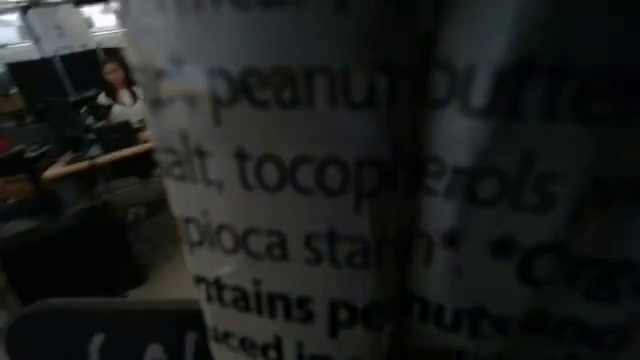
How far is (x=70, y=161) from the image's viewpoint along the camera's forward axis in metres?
1.873

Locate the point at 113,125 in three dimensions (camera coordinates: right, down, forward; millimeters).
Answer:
(-1227, -343, 1888)

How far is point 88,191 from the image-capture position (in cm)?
199.1

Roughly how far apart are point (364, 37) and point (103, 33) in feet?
8.796

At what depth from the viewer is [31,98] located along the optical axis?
1.969 m

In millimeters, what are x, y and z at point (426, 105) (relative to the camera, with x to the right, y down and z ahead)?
(17, -13, 54)

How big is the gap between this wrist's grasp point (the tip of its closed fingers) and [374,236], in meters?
0.051

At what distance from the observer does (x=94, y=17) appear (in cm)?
206.5

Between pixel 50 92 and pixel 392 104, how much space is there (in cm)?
263.6

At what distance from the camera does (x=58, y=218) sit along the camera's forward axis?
1834 mm

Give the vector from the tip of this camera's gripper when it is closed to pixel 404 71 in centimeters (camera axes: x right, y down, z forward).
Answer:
(0.3, -3.7, -5.7)

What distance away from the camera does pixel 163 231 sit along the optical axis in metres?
2.537

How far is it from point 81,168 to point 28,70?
0.698m

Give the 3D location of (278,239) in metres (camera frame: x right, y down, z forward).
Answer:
(-0.008, 0.011, 0.062)

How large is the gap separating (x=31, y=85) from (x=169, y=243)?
4.312ft

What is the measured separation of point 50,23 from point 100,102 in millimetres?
658

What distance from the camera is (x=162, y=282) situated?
2.022 meters

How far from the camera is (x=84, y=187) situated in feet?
6.483

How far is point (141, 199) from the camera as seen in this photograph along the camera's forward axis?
89.84 inches
